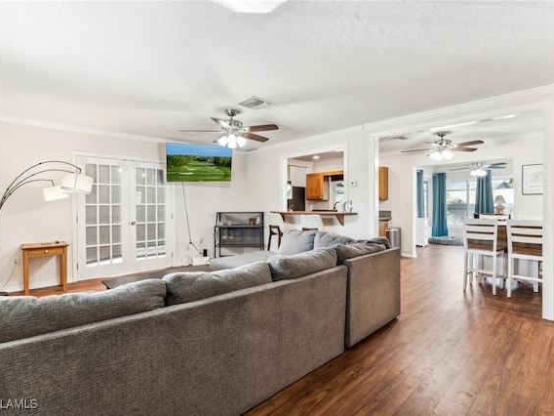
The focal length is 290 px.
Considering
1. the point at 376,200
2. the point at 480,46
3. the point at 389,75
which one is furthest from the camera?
the point at 376,200

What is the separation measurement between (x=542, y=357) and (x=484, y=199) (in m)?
8.33

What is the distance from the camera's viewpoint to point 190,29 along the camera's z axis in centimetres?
212

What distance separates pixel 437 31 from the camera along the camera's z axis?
2113mm

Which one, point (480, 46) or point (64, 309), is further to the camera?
point (480, 46)

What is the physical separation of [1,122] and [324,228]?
5.20 metres

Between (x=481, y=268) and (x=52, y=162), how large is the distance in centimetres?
704

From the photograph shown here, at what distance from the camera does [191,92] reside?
329cm

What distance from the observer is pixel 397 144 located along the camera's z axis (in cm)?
595

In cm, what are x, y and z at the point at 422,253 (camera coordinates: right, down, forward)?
(370, 115, 734)

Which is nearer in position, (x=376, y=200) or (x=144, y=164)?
(x=376, y=200)

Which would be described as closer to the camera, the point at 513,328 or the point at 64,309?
the point at 64,309

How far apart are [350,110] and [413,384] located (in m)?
3.16

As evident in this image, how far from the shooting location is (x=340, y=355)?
243 centimetres

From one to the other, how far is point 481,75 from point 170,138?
192 inches

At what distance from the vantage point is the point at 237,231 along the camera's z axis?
6465mm

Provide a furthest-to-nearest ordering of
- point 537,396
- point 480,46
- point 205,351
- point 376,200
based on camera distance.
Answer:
1. point 376,200
2. point 480,46
3. point 537,396
4. point 205,351

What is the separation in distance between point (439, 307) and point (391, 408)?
2.15 metres

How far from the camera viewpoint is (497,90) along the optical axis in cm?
319

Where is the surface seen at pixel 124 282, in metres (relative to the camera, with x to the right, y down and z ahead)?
(-1.62, 0.79, 3.15)

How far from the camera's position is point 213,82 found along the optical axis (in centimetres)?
302

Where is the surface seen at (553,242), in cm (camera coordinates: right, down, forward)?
(297, 37, 308)

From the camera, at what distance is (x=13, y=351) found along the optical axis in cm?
109
